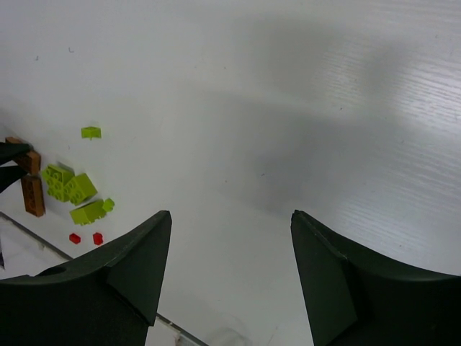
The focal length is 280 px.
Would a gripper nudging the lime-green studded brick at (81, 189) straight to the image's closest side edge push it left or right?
left
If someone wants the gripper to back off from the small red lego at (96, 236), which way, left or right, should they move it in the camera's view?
right
